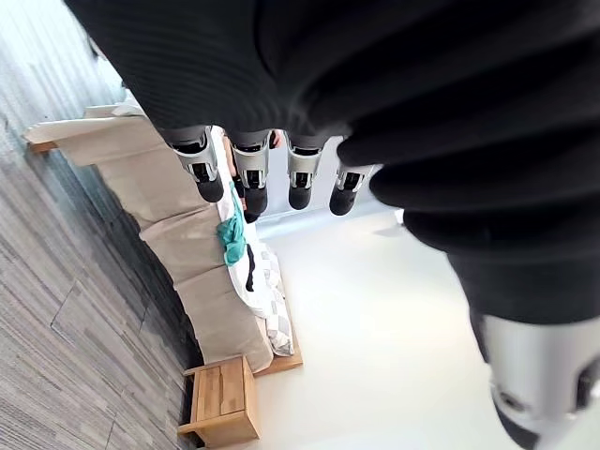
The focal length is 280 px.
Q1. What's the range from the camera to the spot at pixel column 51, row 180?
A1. About 102.2 cm.

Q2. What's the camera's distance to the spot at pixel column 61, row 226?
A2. I'd say 102.9 cm.

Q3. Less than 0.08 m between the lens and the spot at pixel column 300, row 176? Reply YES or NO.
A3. NO

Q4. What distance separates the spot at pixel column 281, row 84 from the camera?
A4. About 7.1 cm.

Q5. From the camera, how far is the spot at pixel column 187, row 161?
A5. Around 13.3 cm.

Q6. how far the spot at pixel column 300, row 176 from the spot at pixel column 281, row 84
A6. ~10.1 cm

